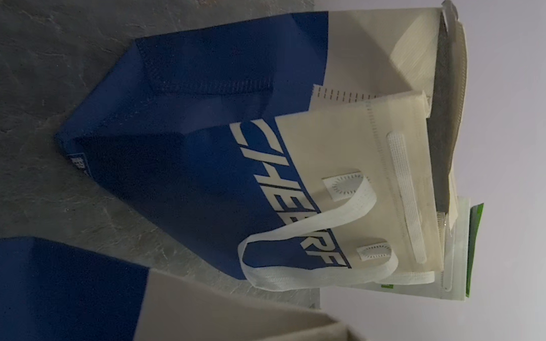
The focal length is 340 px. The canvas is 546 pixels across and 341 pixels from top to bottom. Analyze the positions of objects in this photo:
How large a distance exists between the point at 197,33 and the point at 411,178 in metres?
0.206

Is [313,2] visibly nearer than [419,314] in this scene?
No

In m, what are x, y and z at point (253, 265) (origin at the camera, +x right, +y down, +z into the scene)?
(-0.015, 0.079, 0.304)

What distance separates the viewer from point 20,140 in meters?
0.282

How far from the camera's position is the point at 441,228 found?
0.269 metres

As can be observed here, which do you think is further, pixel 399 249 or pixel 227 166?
pixel 399 249

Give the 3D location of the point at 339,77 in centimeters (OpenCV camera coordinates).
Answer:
(4.7, -5.9, 23.6)

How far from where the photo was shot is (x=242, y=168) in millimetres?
228

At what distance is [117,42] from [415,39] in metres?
0.253

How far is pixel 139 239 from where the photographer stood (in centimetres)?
34.4

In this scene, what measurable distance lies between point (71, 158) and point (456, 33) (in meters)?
0.276

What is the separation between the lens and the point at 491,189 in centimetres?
52.4

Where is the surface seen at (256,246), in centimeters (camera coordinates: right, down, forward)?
(-1.1, 5.8, 28.3)

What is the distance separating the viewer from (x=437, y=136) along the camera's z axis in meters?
0.210

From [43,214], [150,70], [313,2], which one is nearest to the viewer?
[43,214]

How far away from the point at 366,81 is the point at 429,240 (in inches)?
4.98

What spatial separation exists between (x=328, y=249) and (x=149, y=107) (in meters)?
0.166

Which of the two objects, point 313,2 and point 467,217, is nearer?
point 467,217

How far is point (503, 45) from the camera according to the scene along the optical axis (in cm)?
51.7

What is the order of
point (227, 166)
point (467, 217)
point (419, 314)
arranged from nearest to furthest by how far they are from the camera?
1. point (227, 166)
2. point (467, 217)
3. point (419, 314)

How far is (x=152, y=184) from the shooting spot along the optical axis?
0.268 metres

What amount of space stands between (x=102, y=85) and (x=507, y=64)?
0.561m

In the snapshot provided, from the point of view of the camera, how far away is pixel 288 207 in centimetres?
24.2
